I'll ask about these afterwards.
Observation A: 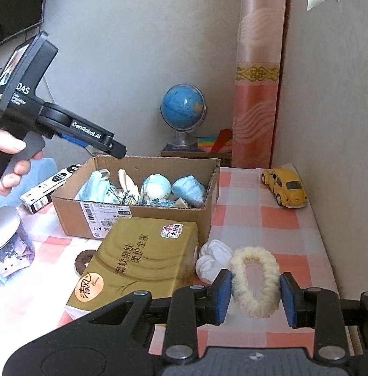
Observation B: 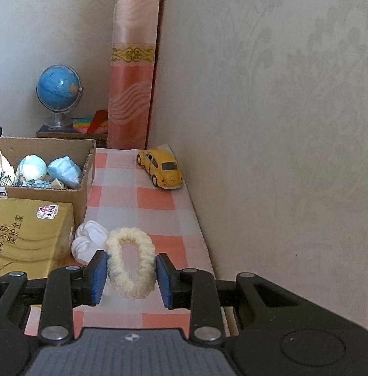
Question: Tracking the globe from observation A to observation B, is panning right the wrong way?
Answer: yes

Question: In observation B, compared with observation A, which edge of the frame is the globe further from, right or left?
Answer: right

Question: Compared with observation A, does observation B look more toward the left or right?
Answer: right

